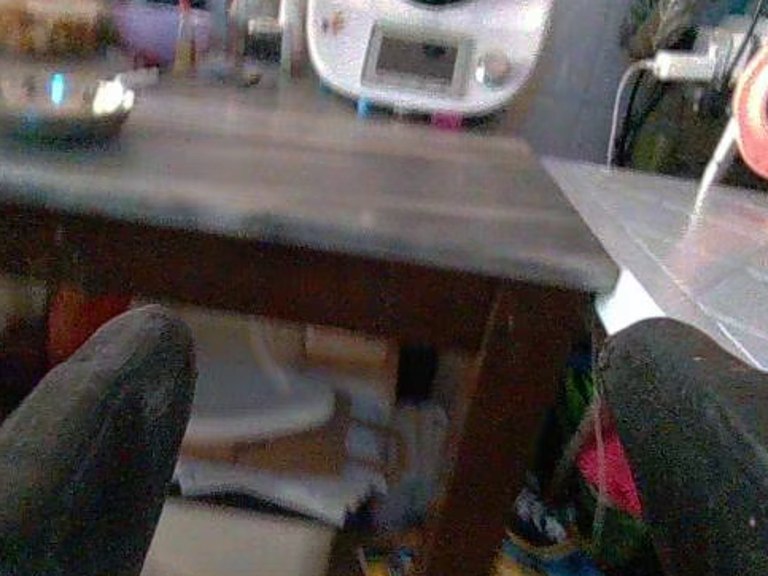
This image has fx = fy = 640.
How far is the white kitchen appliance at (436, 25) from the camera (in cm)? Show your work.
Physical size: about 27.8 cm
Edge pixels: (307, 25), (547, 25)
Apparent size = 547 - 307 = 240 px
Distance = focal length * physical size / apparent size = 640 * 27.8 / 240 = 74.1 cm
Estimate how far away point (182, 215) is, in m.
0.411
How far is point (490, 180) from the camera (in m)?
0.545
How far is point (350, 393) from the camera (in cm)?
94.5
